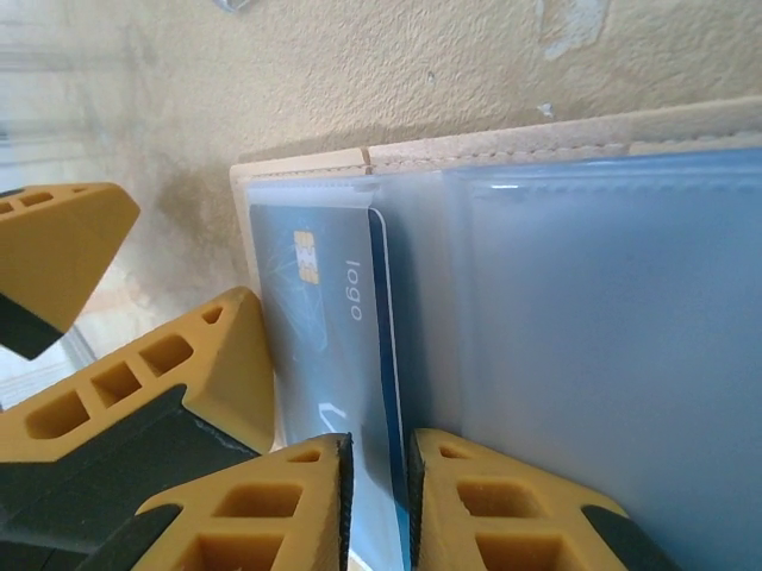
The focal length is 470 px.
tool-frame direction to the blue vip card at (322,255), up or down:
Up
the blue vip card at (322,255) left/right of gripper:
Left
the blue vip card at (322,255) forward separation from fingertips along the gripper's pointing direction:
2 centimeters
